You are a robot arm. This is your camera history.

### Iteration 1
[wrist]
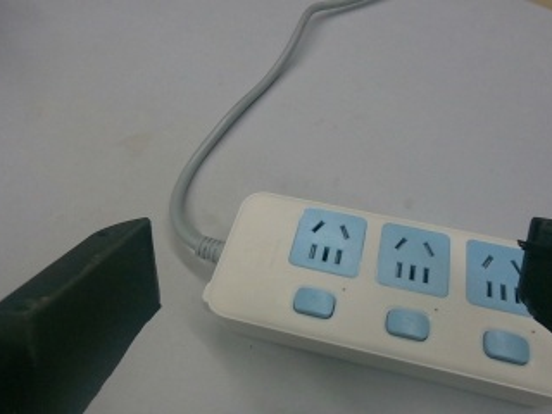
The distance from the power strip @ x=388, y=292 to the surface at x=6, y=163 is 0.266 meters.
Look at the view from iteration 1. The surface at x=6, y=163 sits 0.270 meters from the camera.

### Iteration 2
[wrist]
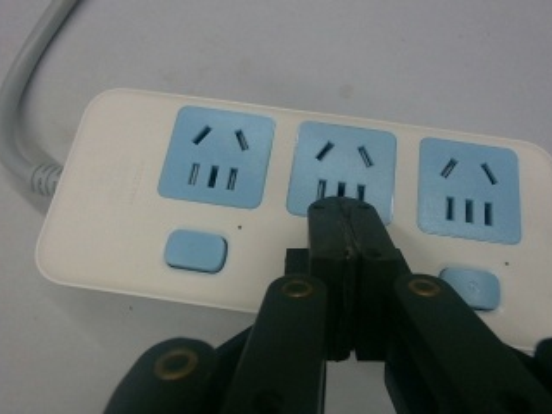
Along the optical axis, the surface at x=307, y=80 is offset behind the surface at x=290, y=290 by 0.099 meters.
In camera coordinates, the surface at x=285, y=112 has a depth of 0.132 meters.
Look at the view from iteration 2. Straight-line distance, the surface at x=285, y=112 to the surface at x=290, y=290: 0.078 meters.
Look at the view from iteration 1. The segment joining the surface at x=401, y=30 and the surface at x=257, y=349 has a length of 0.297 meters.
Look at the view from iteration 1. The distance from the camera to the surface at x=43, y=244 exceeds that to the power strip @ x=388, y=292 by 0.062 meters.
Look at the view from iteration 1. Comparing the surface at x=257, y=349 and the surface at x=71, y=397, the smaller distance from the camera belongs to the surface at x=71, y=397.
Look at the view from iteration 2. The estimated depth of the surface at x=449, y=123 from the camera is 0.161 meters.
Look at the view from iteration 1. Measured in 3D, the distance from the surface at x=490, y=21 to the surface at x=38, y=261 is 0.407 meters.
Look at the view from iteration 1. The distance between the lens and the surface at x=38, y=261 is 0.226 meters.
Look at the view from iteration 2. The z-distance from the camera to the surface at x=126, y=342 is 0.139 meters.
